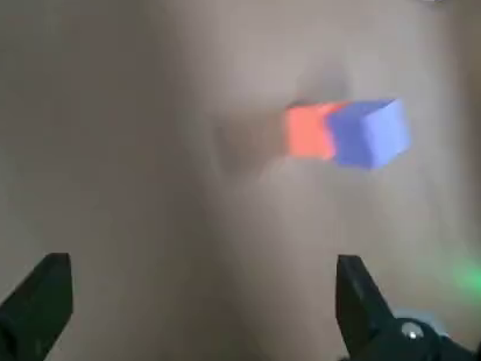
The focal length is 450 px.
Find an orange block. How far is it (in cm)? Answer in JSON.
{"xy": [308, 134], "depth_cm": 54.0}
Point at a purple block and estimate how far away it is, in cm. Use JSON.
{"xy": [370, 134], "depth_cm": 47.5}
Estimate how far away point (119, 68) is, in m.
0.449
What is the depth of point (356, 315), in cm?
11.4
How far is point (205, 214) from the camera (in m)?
0.504
